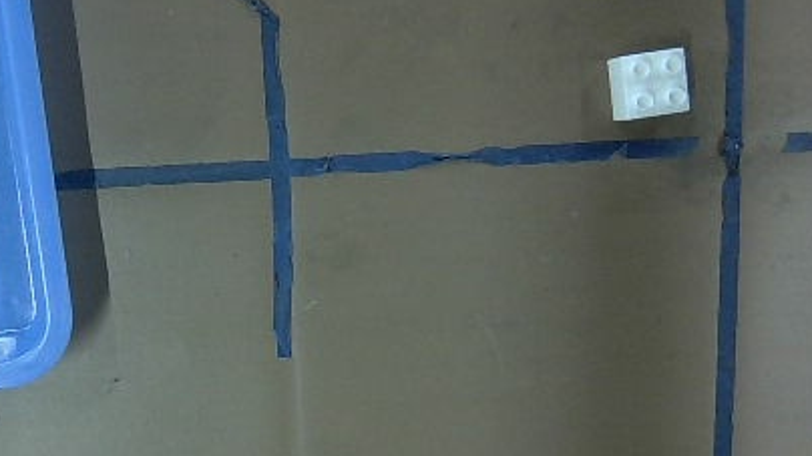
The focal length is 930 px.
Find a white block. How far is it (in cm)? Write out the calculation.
Pixel: (650, 79)
Endpoints: (612, 88), (686, 80)
Size in the image = √((686 − 612)² + (88 − 80)²) = 74 px
Actual size ≈ 3.5 cm
Distance = focal length × actual size ÷ size in the image = 930 × 3.5 ÷ 74 = 44.0 cm
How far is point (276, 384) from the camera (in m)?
0.504
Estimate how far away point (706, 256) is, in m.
0.496
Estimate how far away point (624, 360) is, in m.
0.504
